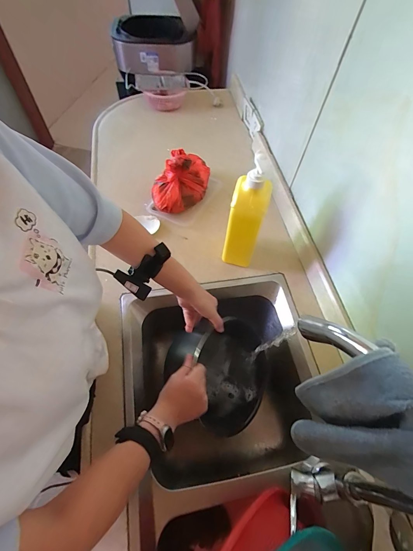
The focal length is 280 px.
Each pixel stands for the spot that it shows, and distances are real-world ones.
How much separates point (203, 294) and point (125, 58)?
1043mm

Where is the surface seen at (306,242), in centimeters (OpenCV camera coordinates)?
(24.6, -8.2, 68.6)

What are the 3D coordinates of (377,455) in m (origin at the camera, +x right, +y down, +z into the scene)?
(0.170, 0.178, 0.276)

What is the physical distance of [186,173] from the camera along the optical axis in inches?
28.76

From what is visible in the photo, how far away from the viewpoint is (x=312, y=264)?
67.2 cm

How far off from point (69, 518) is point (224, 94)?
3.982ft

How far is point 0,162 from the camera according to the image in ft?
0.793

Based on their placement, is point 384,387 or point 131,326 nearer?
point 384,387

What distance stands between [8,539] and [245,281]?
56.5 centimetres

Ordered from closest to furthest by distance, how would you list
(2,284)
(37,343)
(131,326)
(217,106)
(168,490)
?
(2,284) < (37,343) < (168,490) < (131,326) < (217,106)

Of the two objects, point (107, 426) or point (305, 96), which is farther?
point (305, 96)

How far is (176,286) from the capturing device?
0.502 meters

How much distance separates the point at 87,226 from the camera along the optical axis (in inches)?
16.08

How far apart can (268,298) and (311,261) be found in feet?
0.445

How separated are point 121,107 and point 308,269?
0.884 meters

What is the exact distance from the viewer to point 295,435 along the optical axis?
38.8 centimetres

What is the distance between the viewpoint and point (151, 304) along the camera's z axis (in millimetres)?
635

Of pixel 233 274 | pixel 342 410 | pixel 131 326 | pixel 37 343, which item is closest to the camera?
pixel 37 343

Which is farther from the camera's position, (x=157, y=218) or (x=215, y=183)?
(x=215, y=183)

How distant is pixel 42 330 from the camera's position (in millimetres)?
250

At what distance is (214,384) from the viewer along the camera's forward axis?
67.0cm

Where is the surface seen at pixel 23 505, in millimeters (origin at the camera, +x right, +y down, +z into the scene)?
(-155, 195, 236)

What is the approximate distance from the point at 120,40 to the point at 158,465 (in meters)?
1.334
